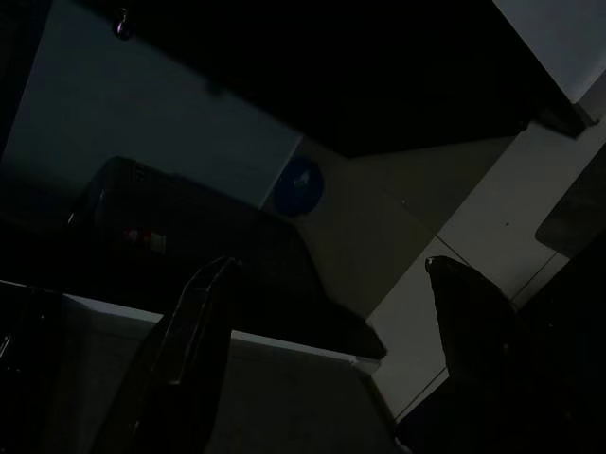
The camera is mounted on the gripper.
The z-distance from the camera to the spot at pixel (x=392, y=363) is 973 mm.
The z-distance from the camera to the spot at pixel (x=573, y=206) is 790 mm.
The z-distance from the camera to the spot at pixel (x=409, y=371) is 929 mm.
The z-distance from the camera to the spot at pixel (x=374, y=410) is 852 mm.
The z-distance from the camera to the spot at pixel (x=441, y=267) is 109 mm.
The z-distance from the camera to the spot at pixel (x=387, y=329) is 1026 mm.
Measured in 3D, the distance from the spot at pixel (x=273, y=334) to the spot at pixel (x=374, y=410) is 282 mm.
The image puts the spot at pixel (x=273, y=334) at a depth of 845 mm.
